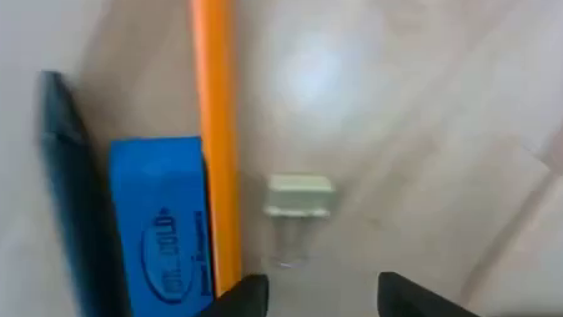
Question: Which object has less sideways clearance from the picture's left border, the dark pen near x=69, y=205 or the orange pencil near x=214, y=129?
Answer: the dark pen

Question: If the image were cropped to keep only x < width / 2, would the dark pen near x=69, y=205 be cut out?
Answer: no

